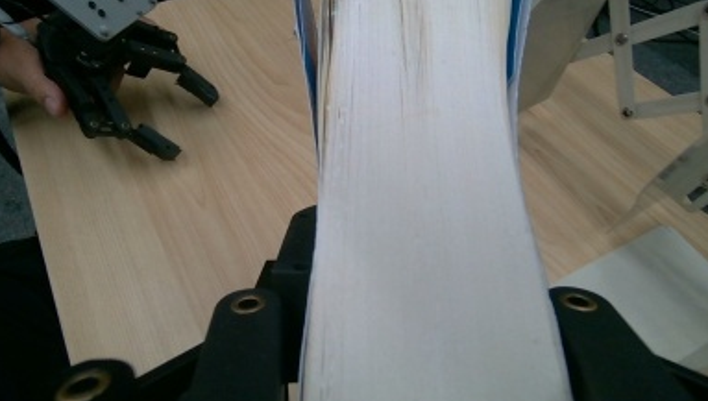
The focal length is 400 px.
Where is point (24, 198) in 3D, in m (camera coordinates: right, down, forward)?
(-0.879, -0.005, 1.066)

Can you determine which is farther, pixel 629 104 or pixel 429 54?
pixel 629 104

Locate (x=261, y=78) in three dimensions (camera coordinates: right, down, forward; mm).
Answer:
(-99, -131, 433)

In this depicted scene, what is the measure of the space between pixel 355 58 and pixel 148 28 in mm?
339

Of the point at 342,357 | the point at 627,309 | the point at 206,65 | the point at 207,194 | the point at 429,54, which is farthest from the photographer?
the point at 206,65

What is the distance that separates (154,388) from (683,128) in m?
0.508

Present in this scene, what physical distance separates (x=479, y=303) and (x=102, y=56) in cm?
36.7

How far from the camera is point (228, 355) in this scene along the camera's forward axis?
0.061 metres

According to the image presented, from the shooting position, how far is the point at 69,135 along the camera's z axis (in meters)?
0.382

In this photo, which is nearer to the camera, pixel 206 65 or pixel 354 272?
pixel 354 272

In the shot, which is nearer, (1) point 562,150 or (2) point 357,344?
(2) point 357,344

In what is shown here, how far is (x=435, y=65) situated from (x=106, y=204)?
342mm

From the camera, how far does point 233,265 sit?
313 mm

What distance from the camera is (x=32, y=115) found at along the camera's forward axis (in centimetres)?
39.5

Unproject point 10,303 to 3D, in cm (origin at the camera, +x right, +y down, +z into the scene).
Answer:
(-29.9, 9.0, 34.6)

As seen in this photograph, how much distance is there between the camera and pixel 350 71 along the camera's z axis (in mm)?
89

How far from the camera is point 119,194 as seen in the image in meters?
0.347

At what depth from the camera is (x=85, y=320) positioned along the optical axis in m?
0.286

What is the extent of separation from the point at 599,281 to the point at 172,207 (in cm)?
35.2

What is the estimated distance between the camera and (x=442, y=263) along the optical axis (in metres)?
0.070

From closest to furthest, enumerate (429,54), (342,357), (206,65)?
(342,357) < (429,54) < (206,65)

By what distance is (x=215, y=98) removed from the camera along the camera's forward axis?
0.400 metres

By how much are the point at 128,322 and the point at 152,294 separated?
0.079 feet
